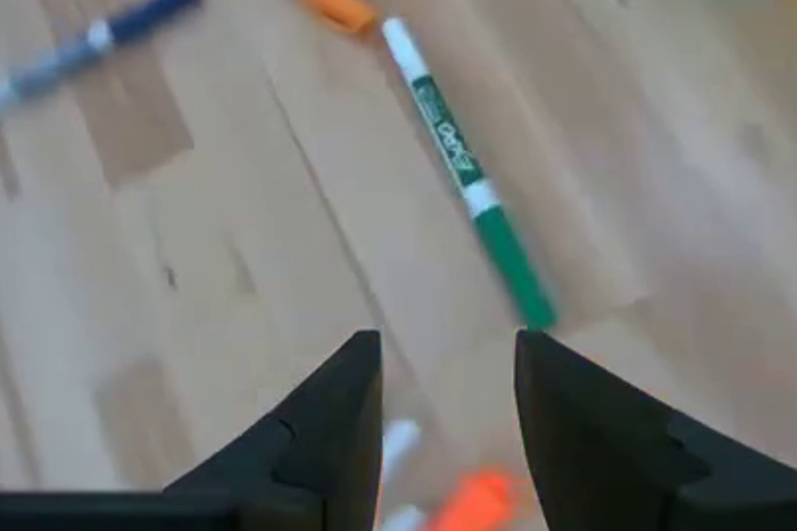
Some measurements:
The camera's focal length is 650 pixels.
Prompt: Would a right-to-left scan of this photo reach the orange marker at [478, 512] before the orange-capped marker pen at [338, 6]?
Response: Yes

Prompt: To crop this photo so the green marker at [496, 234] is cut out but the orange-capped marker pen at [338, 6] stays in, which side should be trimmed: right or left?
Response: Right

